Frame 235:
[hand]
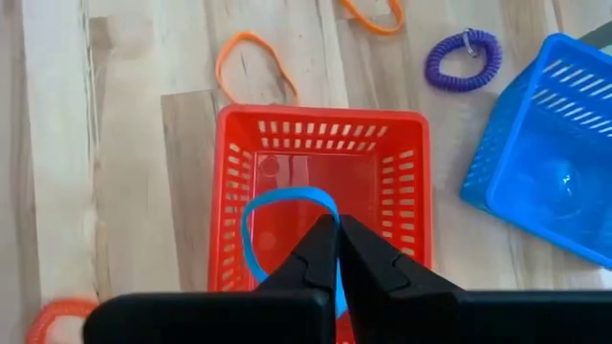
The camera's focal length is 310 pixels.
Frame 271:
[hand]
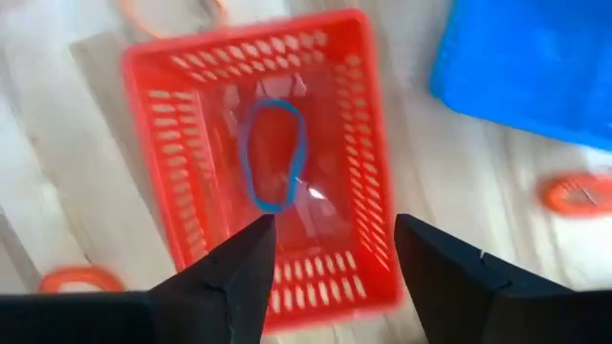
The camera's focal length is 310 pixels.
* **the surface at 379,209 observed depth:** 17cm
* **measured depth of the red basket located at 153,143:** 15cm
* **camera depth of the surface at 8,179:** 20cm
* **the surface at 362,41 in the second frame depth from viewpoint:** 14cm
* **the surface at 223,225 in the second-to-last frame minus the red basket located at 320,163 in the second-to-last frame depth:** -5cm
